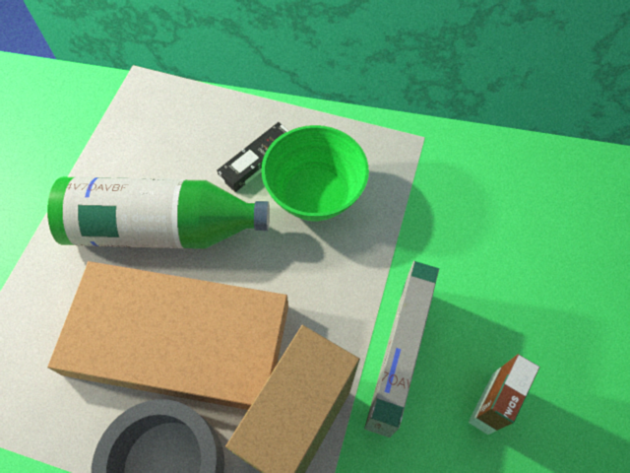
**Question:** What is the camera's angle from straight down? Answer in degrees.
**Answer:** 26°

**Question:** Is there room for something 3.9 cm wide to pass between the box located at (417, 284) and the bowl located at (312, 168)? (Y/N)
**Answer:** Y

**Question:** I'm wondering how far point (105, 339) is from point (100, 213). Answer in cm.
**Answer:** 11.9 cm

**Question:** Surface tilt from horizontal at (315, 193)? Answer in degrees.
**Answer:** 0°

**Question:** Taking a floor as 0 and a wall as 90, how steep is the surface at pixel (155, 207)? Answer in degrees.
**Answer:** 19°

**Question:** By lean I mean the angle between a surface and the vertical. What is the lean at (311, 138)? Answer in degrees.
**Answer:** 20°

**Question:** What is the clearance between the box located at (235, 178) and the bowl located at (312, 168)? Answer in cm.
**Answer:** 2.3 cm

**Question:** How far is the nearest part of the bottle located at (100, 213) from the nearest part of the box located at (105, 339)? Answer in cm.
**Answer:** 1.9 cm

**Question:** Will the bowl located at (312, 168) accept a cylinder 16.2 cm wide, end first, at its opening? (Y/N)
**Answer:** N

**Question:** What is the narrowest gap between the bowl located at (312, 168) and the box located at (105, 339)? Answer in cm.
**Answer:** 7.8 cm

